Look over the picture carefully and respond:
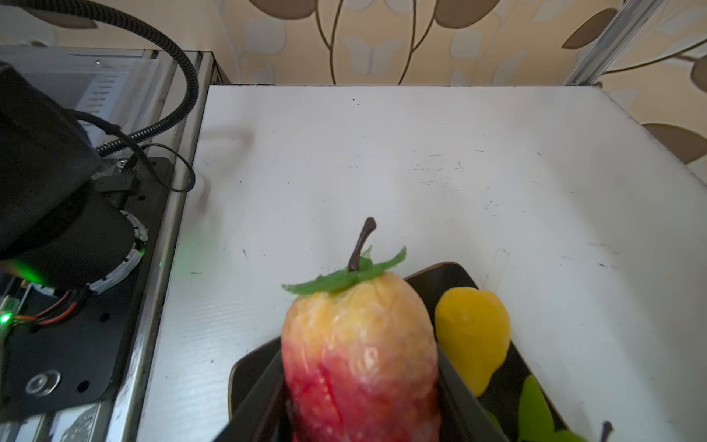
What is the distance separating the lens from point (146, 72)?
334 mm

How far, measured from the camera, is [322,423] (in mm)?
60

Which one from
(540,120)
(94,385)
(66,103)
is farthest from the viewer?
(540,120)

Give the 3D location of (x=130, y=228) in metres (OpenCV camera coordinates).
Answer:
(-0.186, 0.011, 0.200)

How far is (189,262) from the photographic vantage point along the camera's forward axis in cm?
22.0

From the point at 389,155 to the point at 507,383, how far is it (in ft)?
0.80

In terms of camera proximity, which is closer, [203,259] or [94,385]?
[94,385]

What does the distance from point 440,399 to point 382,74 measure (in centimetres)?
49.4

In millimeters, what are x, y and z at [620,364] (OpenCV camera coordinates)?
(231, 125, 220)

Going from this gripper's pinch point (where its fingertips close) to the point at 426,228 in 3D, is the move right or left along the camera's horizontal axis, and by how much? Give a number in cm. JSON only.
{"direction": "right", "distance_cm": 7.3}

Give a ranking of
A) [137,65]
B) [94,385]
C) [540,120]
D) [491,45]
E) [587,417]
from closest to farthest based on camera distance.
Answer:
1. [94,385]
2. [587,417]
3. [137,65]
4. [540,120]
5. [491,45]

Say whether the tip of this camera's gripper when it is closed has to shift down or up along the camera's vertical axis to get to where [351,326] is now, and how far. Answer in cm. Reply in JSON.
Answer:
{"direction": "up", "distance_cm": 2.4}

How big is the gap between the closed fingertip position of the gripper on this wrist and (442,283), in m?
0.14

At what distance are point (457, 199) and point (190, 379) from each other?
29.6 centimetres

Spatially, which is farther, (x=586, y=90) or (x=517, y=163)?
(x=586, y=90)

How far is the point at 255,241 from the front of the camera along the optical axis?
0.24m

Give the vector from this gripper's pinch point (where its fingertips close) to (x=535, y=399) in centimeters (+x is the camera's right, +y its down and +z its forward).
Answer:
(10.3, 5.0, 5.0)

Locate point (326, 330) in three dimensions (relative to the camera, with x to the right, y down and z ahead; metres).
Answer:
(-0.009, 0.029, 0.065)

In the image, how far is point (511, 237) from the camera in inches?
10.93

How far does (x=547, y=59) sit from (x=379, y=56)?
1.163 feet

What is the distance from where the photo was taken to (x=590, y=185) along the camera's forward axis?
339 mm

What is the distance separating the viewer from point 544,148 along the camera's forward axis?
367 mm

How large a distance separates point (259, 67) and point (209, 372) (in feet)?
1.36

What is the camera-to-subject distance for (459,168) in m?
0.32

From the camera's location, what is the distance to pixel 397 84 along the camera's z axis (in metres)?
0.48

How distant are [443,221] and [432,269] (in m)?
0.07

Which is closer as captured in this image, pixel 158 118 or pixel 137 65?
pixel 158 118
